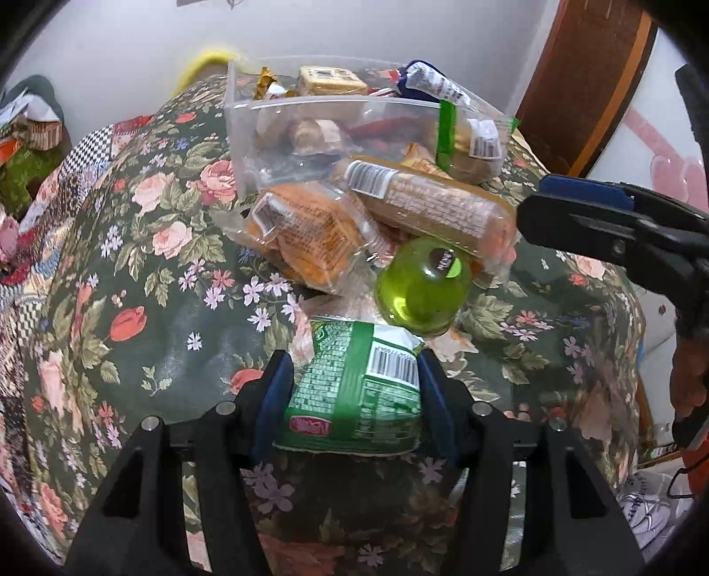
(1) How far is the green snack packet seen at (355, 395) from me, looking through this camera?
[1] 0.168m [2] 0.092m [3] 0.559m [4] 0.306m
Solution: 2
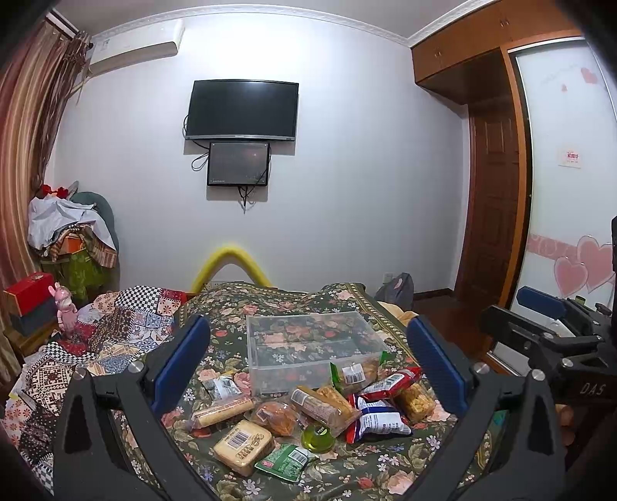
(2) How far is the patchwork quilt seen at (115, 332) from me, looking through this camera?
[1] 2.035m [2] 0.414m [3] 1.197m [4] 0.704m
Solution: 4
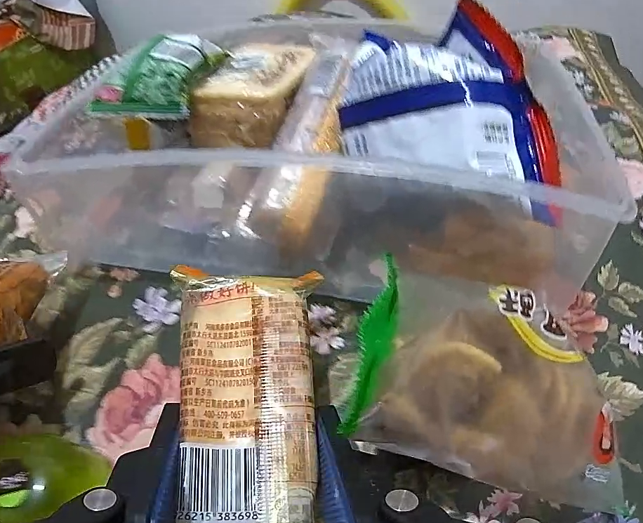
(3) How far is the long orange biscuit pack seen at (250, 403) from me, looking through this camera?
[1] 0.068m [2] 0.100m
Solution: 2
